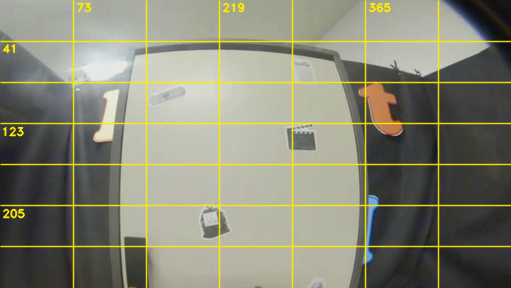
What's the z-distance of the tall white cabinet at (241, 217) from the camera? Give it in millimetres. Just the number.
289

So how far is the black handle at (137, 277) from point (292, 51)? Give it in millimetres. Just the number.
478

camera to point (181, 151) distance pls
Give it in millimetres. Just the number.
304

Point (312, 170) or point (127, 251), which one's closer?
point (127, 251)

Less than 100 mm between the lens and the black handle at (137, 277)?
nope

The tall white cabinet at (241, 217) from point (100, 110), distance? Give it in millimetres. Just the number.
1029

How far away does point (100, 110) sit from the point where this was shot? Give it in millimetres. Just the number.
957

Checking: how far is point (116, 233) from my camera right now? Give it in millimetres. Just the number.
251

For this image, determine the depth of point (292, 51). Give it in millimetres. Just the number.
397

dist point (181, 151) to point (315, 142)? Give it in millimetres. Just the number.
191

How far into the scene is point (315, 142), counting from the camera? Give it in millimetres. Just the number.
342

